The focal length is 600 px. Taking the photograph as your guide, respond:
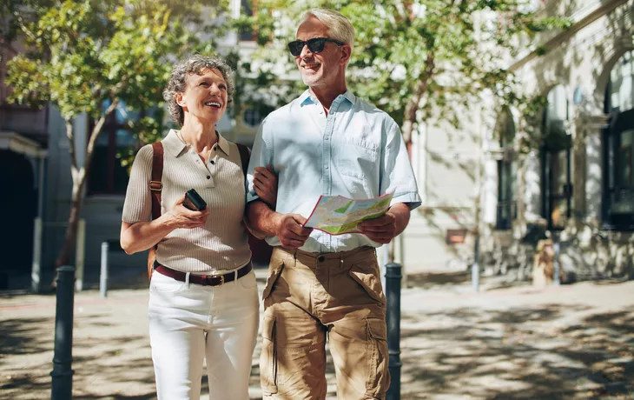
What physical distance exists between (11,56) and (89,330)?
39.6 ft

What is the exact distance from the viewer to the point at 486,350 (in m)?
6.75

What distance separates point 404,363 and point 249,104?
880cm

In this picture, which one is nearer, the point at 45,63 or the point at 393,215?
the point at 393,215

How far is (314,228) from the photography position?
7.63ft

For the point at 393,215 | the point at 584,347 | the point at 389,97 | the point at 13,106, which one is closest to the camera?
the point at 393,215

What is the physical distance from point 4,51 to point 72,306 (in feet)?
48.8

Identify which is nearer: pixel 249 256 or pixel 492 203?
pixel 249 256

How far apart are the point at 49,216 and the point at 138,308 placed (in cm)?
981

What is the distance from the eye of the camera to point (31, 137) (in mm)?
17719

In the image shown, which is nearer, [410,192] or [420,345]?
[410,192]

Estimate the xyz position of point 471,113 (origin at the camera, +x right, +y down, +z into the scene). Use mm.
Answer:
(5129, -2875, 20031)

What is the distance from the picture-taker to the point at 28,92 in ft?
37.1

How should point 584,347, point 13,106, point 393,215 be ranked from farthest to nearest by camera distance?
point 13,106 > point 584,347 > point 393,215

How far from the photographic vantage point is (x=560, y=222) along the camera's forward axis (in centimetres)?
1592

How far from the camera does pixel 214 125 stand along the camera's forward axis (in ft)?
9.45

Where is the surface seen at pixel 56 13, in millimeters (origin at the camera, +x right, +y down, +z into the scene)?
(-4584, -3283, 10609)

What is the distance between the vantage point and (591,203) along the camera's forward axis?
13.4m

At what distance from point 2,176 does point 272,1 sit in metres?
9.94

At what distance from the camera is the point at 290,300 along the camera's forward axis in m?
2.59

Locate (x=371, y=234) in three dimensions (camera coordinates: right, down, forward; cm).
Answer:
(21, 14, 238)

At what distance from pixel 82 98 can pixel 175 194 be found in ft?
28.6

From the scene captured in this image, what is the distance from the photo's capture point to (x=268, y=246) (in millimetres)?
2893
